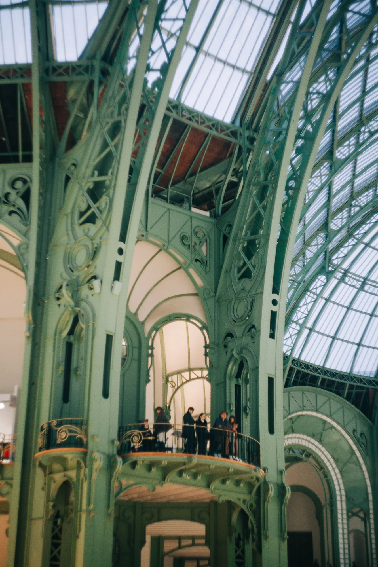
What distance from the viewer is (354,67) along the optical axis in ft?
92.4

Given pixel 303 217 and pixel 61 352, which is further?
pixel 303 217

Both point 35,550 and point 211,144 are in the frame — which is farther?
point 211,144

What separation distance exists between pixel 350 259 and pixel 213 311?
55.6ft

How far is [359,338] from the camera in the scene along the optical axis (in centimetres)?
4338

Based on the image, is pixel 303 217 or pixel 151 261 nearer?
pixel 151 261

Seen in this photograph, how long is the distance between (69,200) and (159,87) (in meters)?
5.00

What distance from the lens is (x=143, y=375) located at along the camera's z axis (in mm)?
26594

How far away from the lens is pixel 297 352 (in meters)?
40.4

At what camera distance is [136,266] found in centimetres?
2719

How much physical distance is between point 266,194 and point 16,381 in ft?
45.9

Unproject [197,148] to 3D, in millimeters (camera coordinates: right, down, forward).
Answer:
(364, -5574, 26844)

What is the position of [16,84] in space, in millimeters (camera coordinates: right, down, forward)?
(-6215, -7191, 23359)

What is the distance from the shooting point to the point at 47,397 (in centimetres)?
2081

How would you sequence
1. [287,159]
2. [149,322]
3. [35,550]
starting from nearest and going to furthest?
[35,550] < [287,159] < [149,322]

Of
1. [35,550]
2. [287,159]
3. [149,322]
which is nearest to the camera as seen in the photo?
[35,550]

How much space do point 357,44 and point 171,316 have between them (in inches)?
513

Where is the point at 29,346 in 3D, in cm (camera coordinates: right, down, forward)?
(-536, 213, 2181)

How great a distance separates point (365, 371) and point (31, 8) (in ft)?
104

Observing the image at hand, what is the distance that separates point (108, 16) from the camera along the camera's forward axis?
2219 centimetres

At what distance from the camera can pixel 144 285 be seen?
27578 millimetres

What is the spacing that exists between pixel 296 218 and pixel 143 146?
21.5ft

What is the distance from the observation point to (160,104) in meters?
21.3
